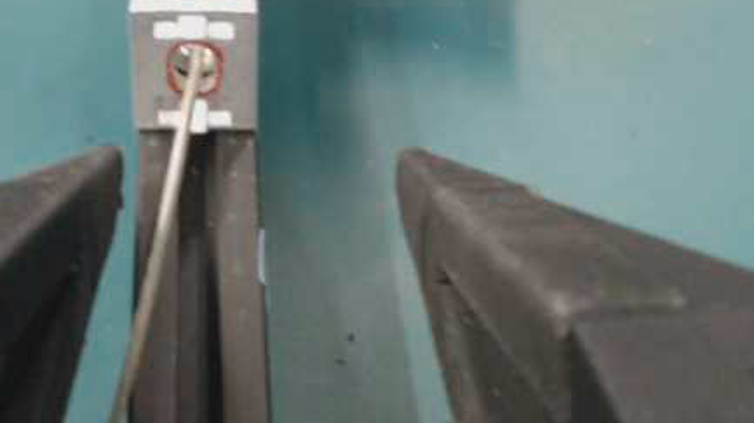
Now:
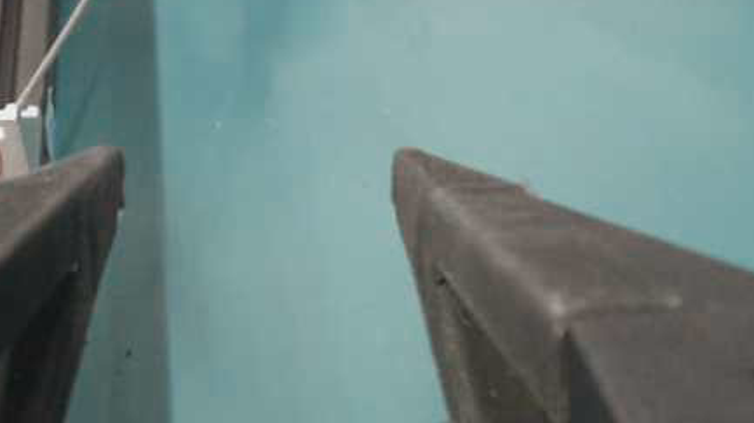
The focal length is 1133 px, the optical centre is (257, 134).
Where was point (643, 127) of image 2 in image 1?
out of view
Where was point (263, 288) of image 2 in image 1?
hidden
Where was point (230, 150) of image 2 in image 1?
[454, 80]
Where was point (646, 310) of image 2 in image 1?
on the gripper
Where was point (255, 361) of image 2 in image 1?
hidden
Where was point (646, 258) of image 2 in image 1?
on the gripper
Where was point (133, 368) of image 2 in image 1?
[358, 357]
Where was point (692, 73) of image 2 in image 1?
out of view
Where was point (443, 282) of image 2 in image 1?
on the gripper
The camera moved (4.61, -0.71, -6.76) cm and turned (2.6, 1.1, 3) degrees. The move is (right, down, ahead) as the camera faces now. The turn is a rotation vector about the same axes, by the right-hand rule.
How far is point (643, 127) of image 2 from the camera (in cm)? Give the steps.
Same point in image 1: out of view, so can't triangulate
Estimated depth ≈ 32.9 cm
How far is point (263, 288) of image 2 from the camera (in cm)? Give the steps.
Same point in image 1: hidden, so can't triangulate
Estimated depth ≈ 28.6 cm
